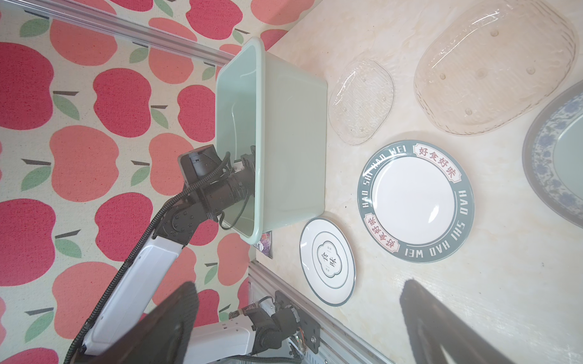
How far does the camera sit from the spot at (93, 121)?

approximately 58.9 cm

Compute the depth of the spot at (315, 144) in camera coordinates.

approximately 47.4 cm

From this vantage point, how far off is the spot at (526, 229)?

approximately 24.0 cm

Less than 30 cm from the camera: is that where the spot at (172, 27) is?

no

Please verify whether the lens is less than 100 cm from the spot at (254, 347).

yes

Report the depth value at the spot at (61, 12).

approximately 53.1 cm

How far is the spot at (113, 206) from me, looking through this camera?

approximately 62.3 cm

